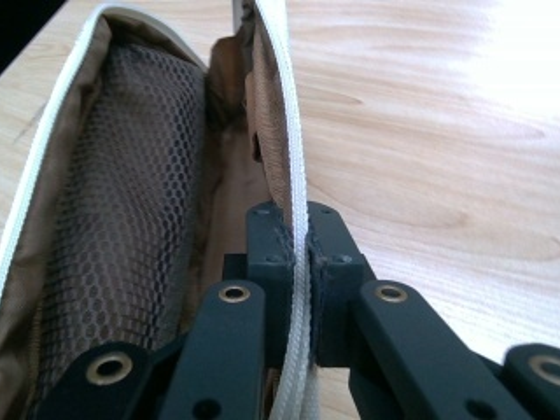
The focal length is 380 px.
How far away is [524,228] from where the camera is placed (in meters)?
0.187

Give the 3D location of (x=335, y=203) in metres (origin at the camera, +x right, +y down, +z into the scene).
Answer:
(0.029, -0.003, 0.208)

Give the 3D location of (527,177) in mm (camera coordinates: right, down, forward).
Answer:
(125, -16, 198)

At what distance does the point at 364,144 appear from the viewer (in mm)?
222

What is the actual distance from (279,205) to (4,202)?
236 mm

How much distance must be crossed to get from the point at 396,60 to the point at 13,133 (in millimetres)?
282

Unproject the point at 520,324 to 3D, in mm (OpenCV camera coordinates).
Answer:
(103, 49, 168)

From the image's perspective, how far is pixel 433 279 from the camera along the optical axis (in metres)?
0.182

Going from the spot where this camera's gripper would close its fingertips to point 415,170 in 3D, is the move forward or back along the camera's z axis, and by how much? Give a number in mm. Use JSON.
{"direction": "forward", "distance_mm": 97}

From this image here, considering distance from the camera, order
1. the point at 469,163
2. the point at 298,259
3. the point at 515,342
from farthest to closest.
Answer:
1. the point at 469,163
2. the point at 515,342
3. the point at 298,259

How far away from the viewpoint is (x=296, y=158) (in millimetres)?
95

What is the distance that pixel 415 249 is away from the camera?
190 mm

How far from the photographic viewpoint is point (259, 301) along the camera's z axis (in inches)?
2.70

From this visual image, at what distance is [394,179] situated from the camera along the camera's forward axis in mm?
209

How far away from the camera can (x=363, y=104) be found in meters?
0.236

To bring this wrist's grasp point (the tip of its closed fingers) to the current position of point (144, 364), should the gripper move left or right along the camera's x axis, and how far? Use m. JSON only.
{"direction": "left", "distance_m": 0.022}

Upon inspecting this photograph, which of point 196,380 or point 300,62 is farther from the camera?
point 300,62

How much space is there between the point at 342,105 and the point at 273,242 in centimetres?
17.3

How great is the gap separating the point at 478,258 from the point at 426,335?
14.0cm

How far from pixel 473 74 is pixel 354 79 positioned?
6.9 cm

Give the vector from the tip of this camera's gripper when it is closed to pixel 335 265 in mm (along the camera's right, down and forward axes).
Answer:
(9, 4, -37)

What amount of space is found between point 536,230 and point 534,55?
11.5 centimetres

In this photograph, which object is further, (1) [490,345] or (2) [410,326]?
(1) [490,345]

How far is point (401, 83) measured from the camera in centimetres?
23.8

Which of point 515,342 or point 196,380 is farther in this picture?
point 515,342

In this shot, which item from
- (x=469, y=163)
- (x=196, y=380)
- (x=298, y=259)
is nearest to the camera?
(x=196, y=380)

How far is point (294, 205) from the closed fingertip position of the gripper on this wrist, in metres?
0.022
